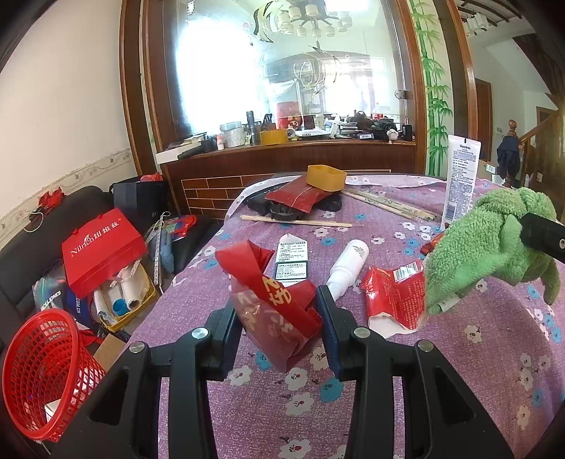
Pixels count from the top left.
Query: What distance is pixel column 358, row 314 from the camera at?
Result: 19.3 centimetres
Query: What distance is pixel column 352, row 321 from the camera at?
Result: 8.4 centimetres
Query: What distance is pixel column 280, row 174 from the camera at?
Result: 64.9 centimetres
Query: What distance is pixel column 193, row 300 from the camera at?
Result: 22.8 centimetres
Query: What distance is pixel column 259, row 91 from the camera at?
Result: 85.3 centimetres
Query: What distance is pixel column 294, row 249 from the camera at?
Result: 24.3 centimetres
